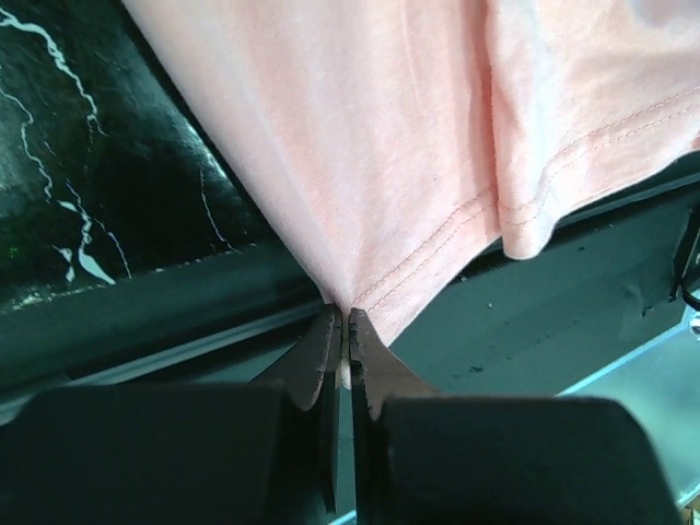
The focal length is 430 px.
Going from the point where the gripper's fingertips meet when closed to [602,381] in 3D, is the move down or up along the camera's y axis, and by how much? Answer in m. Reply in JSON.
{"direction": "down", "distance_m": 0.067}

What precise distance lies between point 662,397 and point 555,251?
0.28m

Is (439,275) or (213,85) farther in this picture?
(439,275)

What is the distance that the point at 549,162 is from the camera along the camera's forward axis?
0.566ft

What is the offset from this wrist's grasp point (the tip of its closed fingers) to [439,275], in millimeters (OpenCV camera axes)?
(36, -16, 19)

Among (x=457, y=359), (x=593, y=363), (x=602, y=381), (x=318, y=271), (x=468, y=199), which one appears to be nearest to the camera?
(x=318, y=271)

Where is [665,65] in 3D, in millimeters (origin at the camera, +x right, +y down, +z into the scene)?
(140, -90, 188)

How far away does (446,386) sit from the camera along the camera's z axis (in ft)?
0.73

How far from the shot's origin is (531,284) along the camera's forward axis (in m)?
0.23

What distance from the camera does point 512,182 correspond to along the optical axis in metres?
0.15

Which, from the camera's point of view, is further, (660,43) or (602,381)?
(602,381)

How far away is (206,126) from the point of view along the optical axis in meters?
0.12

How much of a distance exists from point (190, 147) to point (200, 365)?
0.08 metres

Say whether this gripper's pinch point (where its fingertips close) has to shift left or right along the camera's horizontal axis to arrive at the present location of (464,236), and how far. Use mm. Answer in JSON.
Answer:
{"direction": "right", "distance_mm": 46}

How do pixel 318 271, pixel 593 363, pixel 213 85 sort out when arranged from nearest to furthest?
pixel 213 85 → pixel 318 271 → pixel 593 363

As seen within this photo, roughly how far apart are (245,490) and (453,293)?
0.590ft

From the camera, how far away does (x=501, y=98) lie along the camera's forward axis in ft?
0.48

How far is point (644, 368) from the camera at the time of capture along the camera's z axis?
0.35 m

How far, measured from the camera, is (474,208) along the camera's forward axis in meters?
0.16

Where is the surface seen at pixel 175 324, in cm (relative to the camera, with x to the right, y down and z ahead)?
(-5.9, 2.0, 14.4)

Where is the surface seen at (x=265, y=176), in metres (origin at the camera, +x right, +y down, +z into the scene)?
(-0.025, -0.026, 0.123)

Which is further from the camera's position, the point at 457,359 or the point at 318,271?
the point at 457,359

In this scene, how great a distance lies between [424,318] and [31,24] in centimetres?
16.7

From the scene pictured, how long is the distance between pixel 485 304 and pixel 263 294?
116mm

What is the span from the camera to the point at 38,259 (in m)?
0.12

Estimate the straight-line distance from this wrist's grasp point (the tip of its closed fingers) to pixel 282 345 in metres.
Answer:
0.03

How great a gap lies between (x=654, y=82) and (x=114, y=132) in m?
0.22
